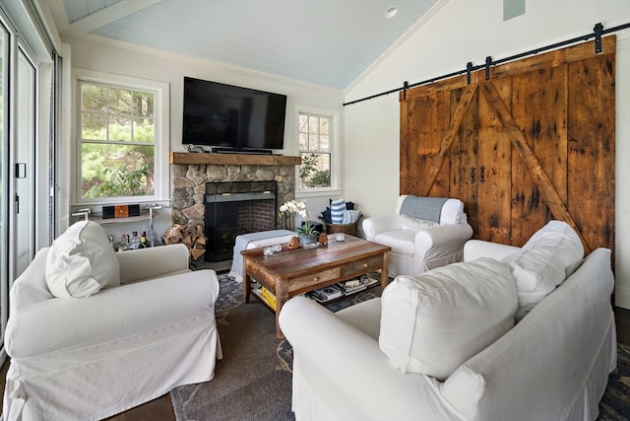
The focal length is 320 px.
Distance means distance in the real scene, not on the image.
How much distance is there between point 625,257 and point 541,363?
283 centimetres

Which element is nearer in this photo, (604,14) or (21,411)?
(21,411)

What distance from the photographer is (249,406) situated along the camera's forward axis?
1.59 m

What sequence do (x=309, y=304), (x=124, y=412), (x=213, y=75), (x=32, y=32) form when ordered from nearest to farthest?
1. (x=309, y=304)
2. (x=124, y=412)
3. (x=32, y=32)
4. (x=213, y=75)

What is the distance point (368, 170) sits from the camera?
5.13m

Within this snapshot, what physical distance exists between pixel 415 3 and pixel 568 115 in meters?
2.14

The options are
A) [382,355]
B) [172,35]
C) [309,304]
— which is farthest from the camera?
[172,35]

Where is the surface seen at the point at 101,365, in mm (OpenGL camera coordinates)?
(-1011, -733, -1496)

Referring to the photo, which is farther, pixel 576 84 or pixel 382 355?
pixel 576 84

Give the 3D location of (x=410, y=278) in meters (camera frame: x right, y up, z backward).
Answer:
(0.29, -0.21, -0.96)

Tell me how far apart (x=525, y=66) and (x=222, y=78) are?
3.57m

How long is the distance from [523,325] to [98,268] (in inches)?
69.9

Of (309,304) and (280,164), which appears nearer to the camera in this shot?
(309,304)

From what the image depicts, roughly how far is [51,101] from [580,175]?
16.2 ft

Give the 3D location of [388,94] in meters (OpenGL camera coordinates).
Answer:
(1.10, 1.74, -4.72)

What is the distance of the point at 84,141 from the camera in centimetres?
342

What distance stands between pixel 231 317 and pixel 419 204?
8.43 ft

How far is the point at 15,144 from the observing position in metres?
2.07

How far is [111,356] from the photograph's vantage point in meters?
1.51

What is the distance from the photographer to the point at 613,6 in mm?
2779

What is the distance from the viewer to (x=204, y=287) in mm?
1692

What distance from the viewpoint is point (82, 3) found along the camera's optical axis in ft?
9.34

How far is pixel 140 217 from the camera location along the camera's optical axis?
3418mm
